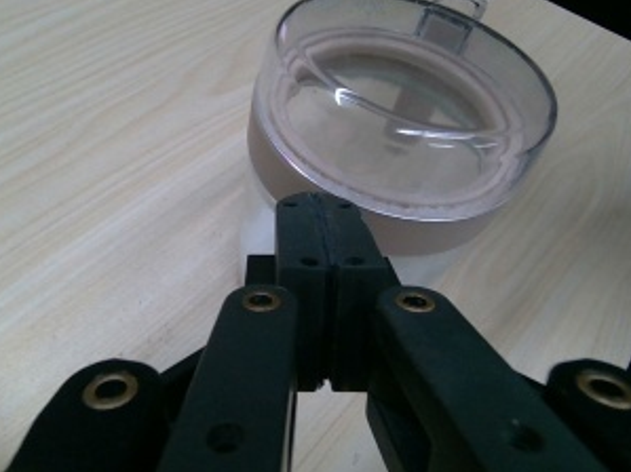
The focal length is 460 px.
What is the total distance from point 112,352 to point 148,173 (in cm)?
9.1

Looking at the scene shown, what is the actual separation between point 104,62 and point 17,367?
18.2 cm

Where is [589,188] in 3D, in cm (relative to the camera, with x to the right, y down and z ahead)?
(15.5, -2.7, 27.1)

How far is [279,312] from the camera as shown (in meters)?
0.071

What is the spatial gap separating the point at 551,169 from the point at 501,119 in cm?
15.9

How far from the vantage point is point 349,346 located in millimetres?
80

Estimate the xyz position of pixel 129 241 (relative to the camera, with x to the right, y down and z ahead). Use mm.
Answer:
(-82, 2, 197)

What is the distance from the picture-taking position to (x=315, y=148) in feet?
0.381

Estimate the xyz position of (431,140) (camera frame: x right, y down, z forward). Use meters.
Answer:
(0.027, -0.023, 0.111)

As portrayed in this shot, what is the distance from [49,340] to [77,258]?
37mm

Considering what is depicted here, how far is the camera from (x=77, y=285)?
18.1 cm

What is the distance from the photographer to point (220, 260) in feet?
0.656

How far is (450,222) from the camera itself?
0.401ft

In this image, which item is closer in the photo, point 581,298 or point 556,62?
point 581,298

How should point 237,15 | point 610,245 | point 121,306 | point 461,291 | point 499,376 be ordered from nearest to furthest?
1. point 499,376
2. point 121,306
3. point 461,291
4. point 610,245
5. point 237,15

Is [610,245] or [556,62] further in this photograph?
[556,62]

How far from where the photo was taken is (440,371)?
0.185 ft

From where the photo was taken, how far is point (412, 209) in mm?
111

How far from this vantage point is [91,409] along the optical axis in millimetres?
52

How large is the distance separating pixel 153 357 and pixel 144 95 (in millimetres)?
151

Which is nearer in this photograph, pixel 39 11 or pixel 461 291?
pixel 461 291

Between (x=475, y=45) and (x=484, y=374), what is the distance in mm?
128

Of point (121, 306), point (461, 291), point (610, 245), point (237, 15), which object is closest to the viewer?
point (121, 306)
